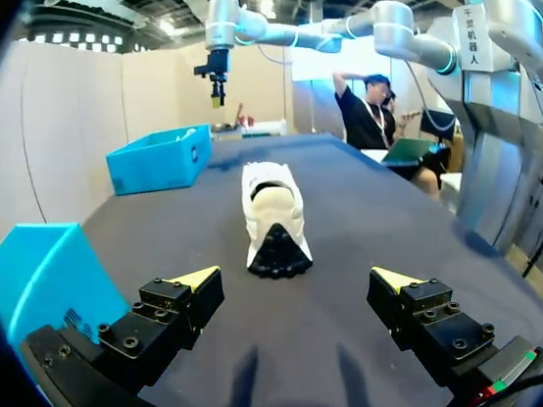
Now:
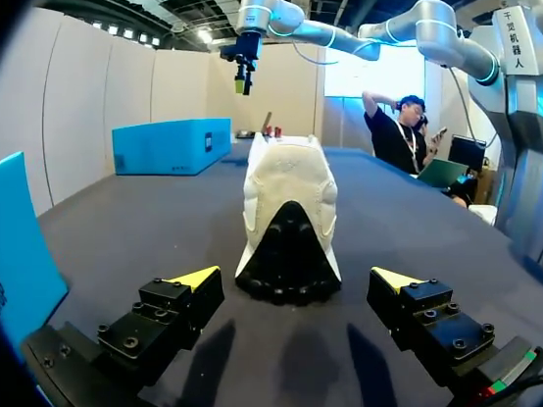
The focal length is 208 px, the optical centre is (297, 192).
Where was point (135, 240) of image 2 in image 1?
[165, 255]
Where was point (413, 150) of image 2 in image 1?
[381, 127]
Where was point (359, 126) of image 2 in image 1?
[328, 105]
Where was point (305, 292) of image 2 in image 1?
[290, 270]
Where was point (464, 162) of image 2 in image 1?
[435, 132]
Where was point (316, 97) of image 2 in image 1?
[284, 83]
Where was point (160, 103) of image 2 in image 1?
[132, 109]
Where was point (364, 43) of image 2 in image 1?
[325, 40]
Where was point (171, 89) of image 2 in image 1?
[141, 92]
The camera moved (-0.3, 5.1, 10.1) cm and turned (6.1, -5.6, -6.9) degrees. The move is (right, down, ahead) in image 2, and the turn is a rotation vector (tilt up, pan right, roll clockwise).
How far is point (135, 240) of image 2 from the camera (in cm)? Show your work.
Match in image 1: (165, 255)
Lens distortion: too large to triangulate
Depth by eye ≈ 19.9 cm
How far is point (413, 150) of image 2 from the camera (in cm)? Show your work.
Match in image 1: (381, 127)
Lens distortion: too large to triangulate
Depth by eye ≈ 139.1 cm
